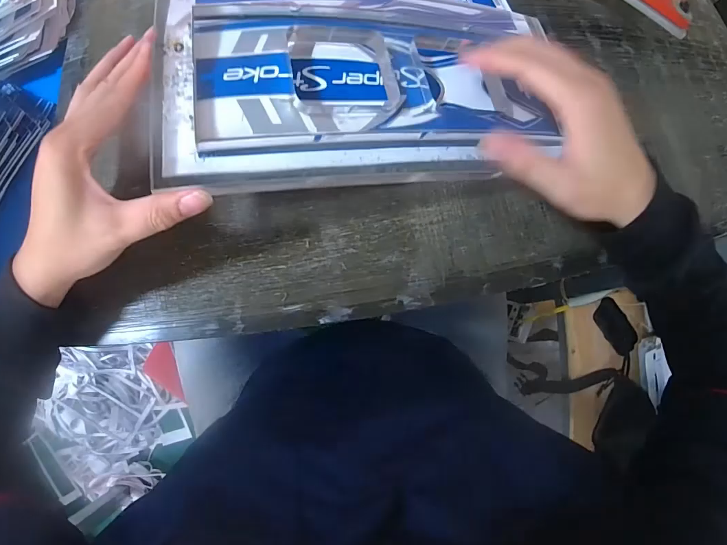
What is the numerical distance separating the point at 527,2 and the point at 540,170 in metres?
0.245

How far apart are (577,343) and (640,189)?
493 mm

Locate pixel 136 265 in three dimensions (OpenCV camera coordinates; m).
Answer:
(-0.160, -0.003, 0.269)

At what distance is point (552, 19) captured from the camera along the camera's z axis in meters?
0.333

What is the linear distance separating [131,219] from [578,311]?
67.2cm

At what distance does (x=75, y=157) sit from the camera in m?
0.177

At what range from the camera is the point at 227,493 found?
23.1cm

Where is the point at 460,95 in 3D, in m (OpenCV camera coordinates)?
(0.075, -0.126, 0.284)

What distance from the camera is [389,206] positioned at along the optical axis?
0.964 ft

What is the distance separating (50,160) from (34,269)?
6.5 cm

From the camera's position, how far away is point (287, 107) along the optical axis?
0.754ft

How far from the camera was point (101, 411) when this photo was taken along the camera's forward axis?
1.162m

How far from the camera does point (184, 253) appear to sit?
0.275 m

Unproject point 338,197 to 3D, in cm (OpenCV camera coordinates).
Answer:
(-1.7, -5.2, 29.1)

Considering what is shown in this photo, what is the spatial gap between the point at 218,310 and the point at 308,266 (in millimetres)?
68

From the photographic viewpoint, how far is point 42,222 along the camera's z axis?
0.601 feet

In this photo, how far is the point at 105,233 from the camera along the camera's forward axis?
0.621 feet
